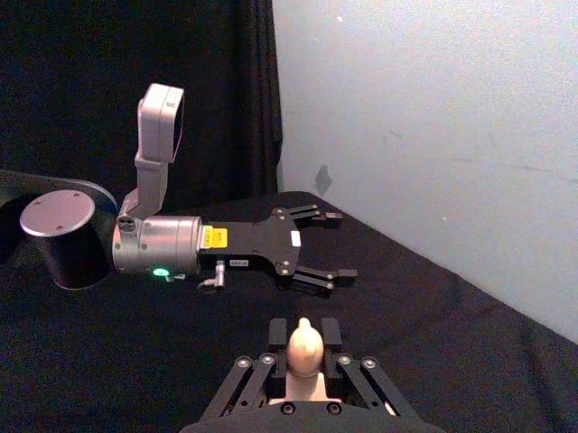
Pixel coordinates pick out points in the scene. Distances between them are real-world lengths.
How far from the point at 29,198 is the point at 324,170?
583mm

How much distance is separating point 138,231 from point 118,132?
1.951ft

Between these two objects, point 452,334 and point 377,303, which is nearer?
point 452,334

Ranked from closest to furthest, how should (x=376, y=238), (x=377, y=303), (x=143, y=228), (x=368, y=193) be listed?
(x=143, y=228), (x=377, y=303), (x=376, y=238), (x=368, y=193)

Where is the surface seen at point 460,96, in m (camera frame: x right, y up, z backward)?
(0.229, 0.160, -0.469)

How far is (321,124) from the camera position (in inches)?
30.48

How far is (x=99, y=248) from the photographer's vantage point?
31.4 centimetres

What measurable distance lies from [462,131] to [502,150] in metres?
0.06

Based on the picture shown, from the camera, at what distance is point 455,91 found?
47.4 cm

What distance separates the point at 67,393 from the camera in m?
0.34

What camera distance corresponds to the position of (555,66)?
0.37 metres

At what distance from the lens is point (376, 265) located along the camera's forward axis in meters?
0.55

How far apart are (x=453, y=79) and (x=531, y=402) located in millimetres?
384

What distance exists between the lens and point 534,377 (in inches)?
13.81

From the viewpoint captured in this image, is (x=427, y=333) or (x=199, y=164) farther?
(x=199, y=164)

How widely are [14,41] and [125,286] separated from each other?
546mm

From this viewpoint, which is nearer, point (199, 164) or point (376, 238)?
point (376, 238)

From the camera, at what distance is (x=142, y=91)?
0.80 metres

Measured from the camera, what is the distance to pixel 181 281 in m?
0.52

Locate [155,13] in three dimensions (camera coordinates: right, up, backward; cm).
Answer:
(-28.6, 44.4, -76.5)

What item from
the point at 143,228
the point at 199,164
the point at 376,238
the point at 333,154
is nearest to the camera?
the point at 143,228

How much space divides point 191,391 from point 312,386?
0.794 ft

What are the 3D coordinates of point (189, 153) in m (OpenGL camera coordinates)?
(-0.249, 0.160, -0.900)
